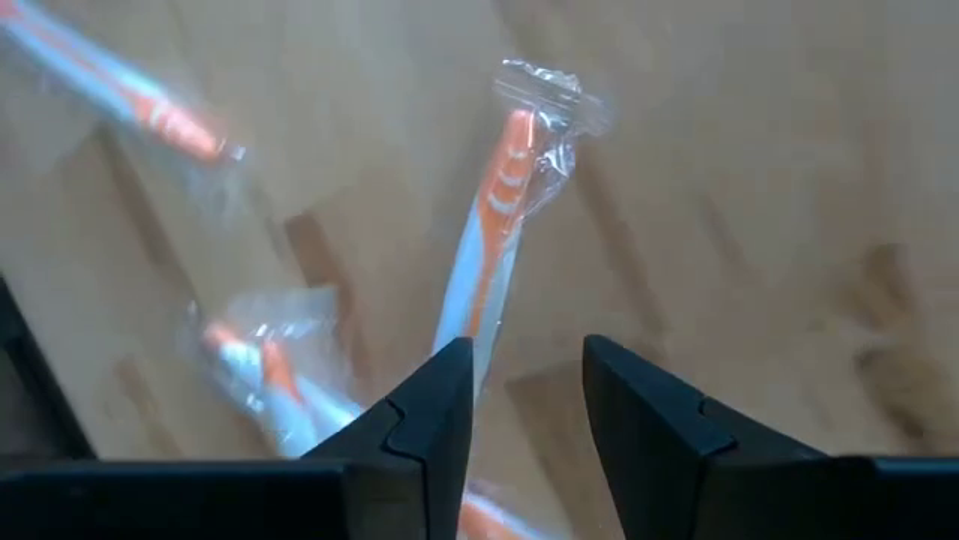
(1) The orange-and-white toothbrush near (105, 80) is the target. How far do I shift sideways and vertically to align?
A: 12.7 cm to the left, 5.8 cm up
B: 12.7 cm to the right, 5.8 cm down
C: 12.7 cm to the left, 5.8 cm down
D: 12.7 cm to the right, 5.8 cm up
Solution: A: 12.7 cm to the left, 5.8 cm up
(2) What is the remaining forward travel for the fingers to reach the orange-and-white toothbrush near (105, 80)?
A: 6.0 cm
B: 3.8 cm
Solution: A: 6.0 cm
